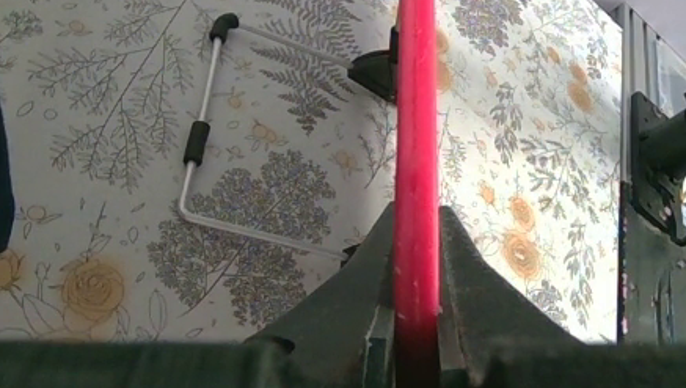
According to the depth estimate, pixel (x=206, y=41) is 43.7 cm from the camera.
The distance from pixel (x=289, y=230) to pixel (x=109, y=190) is 10.1 cm.
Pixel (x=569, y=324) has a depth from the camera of 50.3 cm.
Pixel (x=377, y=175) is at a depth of 46.5 cm.
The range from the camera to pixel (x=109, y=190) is 35.6 cm.
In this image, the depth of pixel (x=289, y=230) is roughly 40.4 cm.
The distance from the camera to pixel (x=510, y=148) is 57.2 cm.
